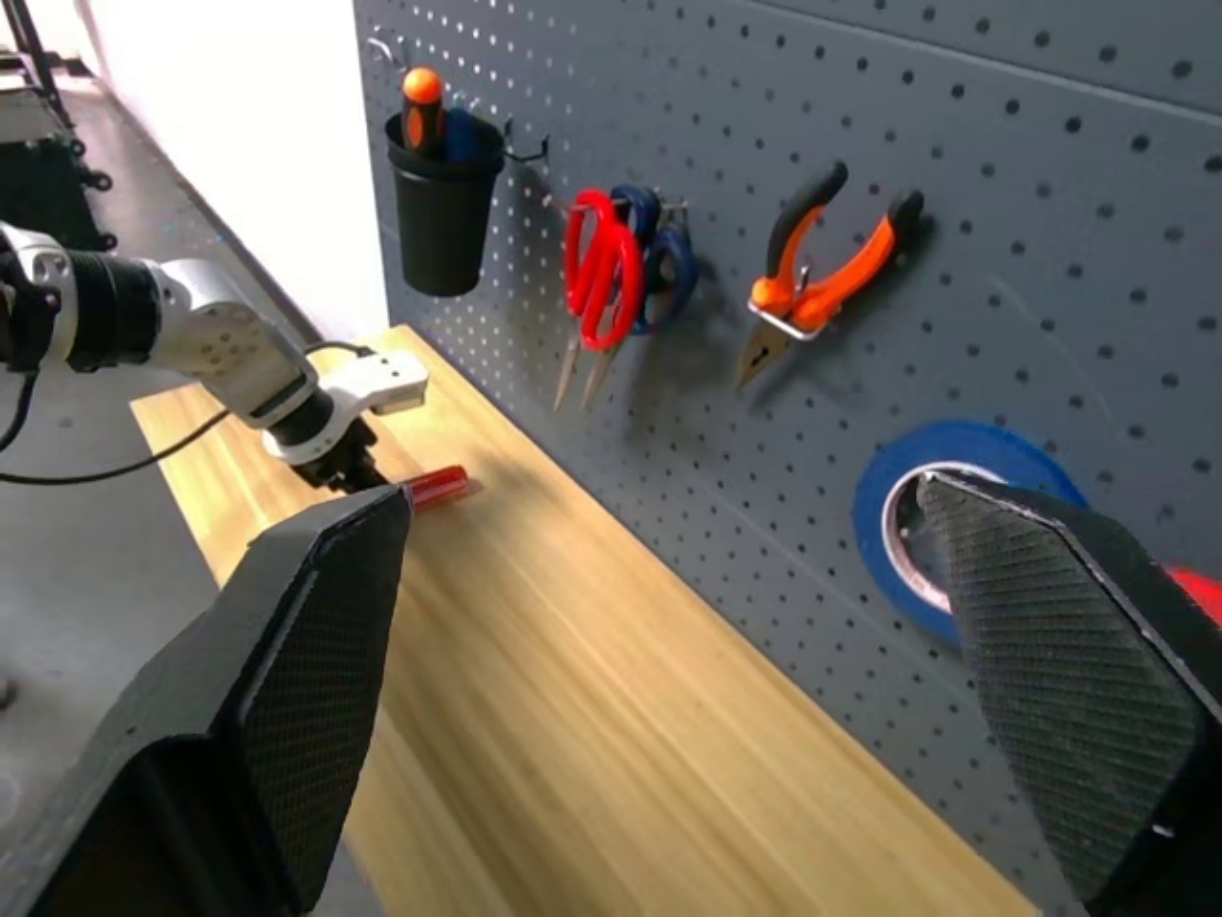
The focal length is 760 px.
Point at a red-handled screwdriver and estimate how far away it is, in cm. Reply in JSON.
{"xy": [422, 85], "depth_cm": 43.7}
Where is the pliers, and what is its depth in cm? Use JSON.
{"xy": [795, 310], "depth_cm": 36.9}
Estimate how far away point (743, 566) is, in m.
0.532
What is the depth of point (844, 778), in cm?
47.7
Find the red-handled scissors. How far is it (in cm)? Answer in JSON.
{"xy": [604, 276], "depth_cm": 43.1}
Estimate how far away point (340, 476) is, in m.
0.574
